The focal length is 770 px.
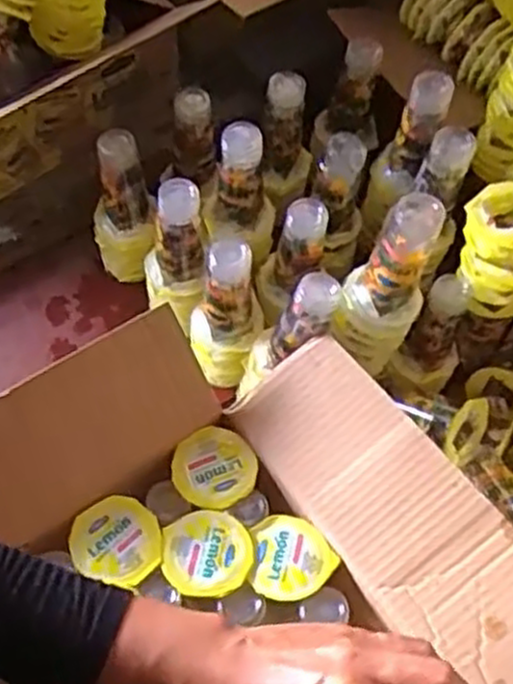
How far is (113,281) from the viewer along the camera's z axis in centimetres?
90.1

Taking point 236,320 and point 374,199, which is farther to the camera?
point 374,199

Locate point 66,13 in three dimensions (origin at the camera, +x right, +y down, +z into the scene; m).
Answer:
(-0.190, -0.327, 0.774)

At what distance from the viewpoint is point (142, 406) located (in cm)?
68.1

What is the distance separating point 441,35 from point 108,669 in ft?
2.632

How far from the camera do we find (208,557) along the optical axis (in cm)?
63.2

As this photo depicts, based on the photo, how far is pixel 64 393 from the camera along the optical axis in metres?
0.640

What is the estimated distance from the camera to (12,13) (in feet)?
2.415

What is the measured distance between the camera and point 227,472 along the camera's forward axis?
67.4 centimetres

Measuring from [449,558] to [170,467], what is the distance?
0.247 metres

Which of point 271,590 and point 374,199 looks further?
point 374,199

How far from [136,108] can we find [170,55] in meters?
0.077

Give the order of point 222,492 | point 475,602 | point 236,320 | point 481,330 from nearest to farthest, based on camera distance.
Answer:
point 475,602, point 222,492, point 236,320, point 481,330

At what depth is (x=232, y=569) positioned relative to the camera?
0.626 meters

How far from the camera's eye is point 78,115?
2.982ft

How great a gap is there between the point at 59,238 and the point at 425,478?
51.4 centimetres

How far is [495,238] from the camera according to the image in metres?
0.709

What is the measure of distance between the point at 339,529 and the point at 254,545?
0.073 meters

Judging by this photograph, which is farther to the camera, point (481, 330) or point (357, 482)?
point (481, 330)

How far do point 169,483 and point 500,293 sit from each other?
14.43 inches

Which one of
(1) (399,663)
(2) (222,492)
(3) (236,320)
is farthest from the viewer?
(3) (236,320)

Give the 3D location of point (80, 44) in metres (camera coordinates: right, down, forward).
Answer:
(-0.189, -0.316, 0.827)

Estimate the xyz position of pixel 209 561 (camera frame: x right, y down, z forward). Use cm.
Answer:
(-4.0, 18.3, 63.1)
